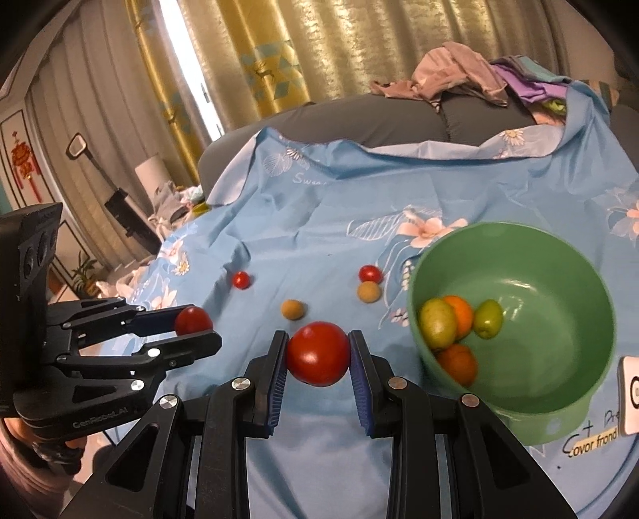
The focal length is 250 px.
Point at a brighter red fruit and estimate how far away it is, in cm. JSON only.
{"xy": [318, 354], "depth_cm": 10.1}
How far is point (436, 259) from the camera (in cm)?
21.5
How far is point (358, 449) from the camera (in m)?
0.161
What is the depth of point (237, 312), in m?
0.337
